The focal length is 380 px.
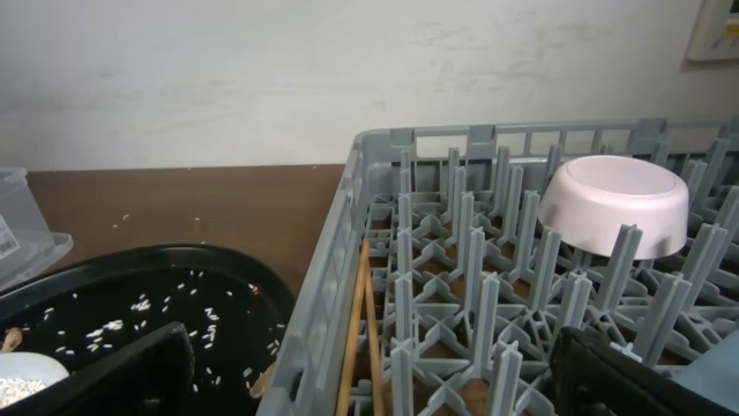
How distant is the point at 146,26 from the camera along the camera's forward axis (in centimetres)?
57.3

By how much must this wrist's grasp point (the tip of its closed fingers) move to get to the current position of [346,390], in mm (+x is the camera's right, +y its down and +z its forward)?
(-13, 88, 155)

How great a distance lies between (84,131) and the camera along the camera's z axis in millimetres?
675

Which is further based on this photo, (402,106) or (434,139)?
(402,106)

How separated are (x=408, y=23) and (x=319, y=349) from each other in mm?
469

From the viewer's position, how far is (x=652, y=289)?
31.5 centimetres

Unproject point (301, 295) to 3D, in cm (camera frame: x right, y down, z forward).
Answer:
(-3.7, 5.1, 21.8)

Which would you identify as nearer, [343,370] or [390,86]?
[343,370]

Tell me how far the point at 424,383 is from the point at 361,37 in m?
0.471

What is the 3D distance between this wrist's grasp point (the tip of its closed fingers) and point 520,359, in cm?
12.0

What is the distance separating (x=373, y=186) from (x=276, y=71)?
25.7 cm

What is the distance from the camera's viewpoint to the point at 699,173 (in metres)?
0.375

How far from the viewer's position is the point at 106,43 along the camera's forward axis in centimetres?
59.3

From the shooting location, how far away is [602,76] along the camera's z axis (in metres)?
0.531

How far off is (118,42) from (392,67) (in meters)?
0.438

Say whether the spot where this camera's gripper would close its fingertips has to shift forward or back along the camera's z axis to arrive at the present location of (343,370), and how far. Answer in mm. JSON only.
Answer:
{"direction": "forward", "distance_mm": 167}

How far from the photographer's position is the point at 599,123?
44.0 cm

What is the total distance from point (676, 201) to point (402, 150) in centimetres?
27.6

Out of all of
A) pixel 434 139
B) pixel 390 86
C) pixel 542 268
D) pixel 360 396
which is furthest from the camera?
pixel 390 86

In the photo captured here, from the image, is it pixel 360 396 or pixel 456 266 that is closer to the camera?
pixel 360 396

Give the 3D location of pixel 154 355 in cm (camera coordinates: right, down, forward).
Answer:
(-4.5, 3.2, 7.9)

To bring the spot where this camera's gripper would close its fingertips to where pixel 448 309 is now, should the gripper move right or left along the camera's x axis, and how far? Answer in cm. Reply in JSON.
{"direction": "right", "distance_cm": 6.8}

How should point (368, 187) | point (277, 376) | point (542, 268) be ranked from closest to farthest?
point (277, 376) < point (542, 268) < point (368, 187)

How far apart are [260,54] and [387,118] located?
8.62 inches

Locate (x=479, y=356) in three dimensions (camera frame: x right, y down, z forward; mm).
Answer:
(79, 104, 259)

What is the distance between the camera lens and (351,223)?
34.7 cm

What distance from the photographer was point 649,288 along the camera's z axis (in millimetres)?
318
